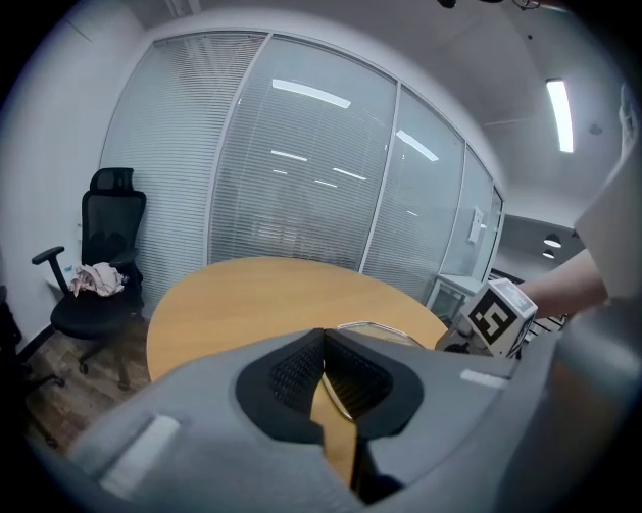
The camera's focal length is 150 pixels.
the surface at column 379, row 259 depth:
122.7 centimeters
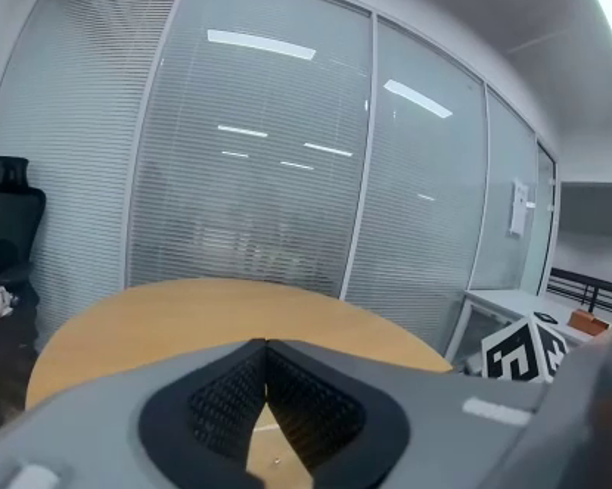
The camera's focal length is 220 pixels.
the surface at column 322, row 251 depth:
113.1 centimeters
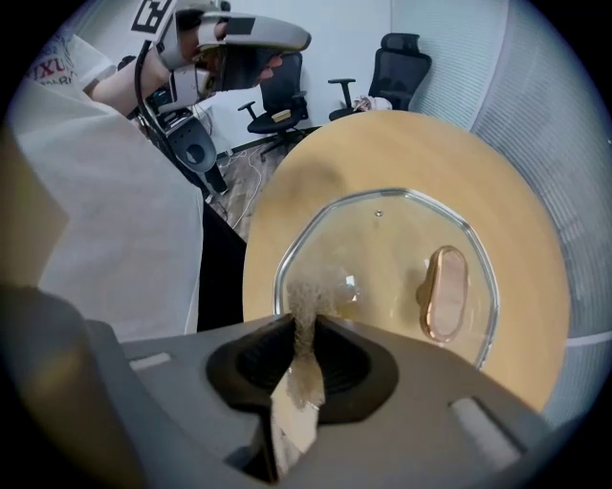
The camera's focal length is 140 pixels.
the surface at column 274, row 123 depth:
106.8 centimeters
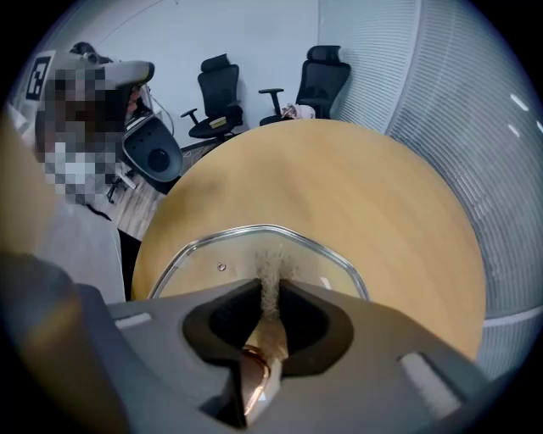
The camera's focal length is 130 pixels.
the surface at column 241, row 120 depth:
120.9 centimeters
